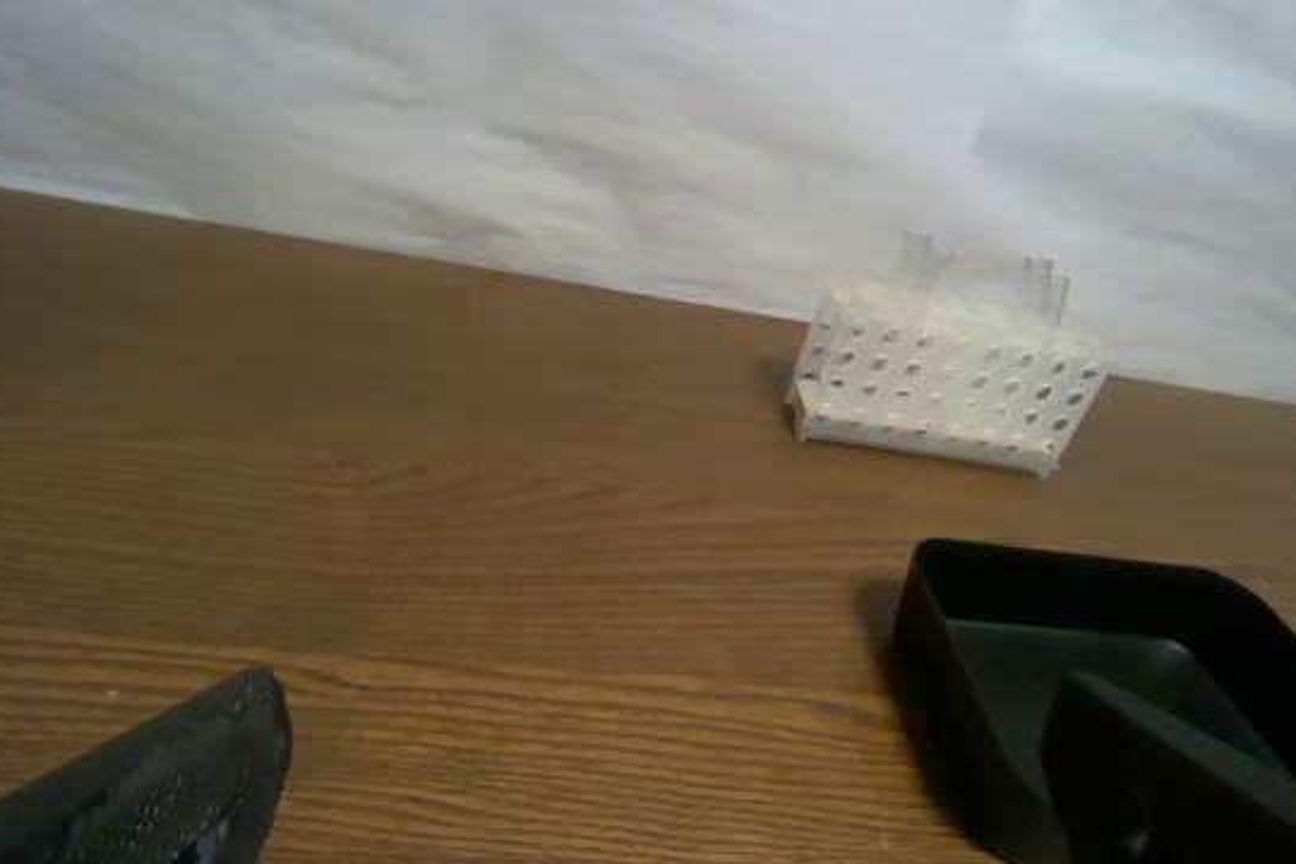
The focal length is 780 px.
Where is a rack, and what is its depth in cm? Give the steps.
Location: (946, 387)
Edges: (809, 330), (1104, 372)
Size in pixels = √((1104 - 809)² + (372 - 330)²) = 298 px
True size ≈ 18.9 cm
Distance = focal length × true size / size in pixels = 780 × 18.9 / 298 = 49.5 cm
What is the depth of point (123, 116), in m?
0.532
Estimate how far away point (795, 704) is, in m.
0.317
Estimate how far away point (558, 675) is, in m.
0.304
